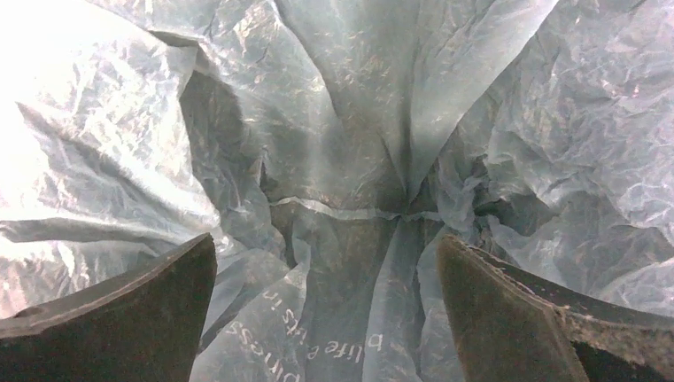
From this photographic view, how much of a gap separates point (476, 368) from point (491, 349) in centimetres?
1.4

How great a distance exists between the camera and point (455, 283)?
0.127m

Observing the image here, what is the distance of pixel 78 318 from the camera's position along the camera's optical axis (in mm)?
68

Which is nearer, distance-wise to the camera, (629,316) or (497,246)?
(629,316)

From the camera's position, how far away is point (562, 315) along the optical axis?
0.072 m

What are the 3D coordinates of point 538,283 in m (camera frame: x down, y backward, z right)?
(0.023, -0.094, 0.049)

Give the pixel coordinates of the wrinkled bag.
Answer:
(364,110)

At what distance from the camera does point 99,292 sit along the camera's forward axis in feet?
0.286

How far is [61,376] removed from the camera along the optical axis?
0.206ft

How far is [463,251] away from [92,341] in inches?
3.97

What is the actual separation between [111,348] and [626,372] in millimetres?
91

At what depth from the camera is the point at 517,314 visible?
0.283 ft

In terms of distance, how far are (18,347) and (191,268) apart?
0.067 m

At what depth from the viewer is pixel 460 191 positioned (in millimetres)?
222

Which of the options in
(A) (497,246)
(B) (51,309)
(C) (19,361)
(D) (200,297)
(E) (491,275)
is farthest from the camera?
(A) (497,246)

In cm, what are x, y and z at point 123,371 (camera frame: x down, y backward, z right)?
(3.9, -8.1, -4.7)

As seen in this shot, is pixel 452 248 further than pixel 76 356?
Yes

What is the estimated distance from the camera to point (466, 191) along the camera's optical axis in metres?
0.219
